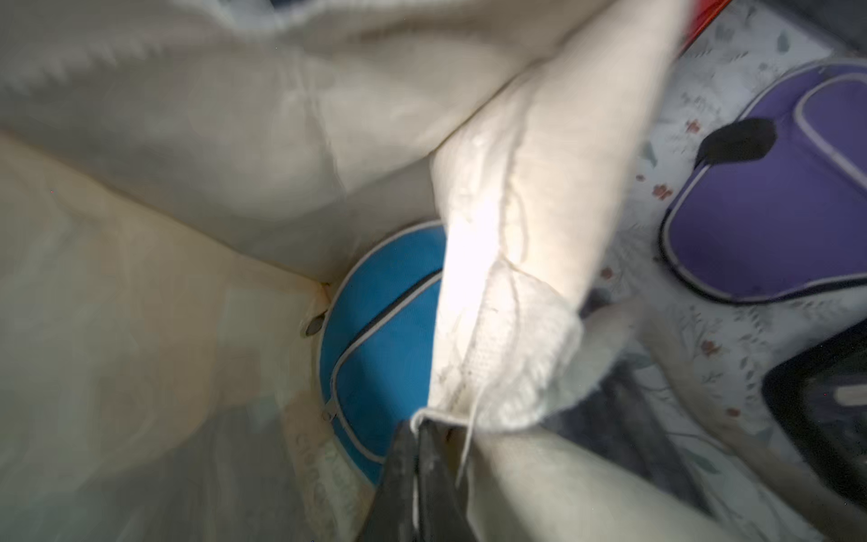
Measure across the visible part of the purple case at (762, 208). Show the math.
Physical size ≈ 19.8 cm
Edge pixels: (762, 93), (762, 303)
Size in pixels = 303 - 93 = 210 px
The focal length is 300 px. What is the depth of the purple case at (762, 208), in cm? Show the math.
Distance from the camera = focal length × physical size / size in pixels = 300 × 19.8 / 210 = 28.3 cm
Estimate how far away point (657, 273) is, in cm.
28.2
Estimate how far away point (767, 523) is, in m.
0.223
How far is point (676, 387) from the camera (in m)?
0.254
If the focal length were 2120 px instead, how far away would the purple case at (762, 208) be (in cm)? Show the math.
Distance from the camera = focal length × physical size / size in pixels = 2120 × 19.8 / 210 = 199.9 cm
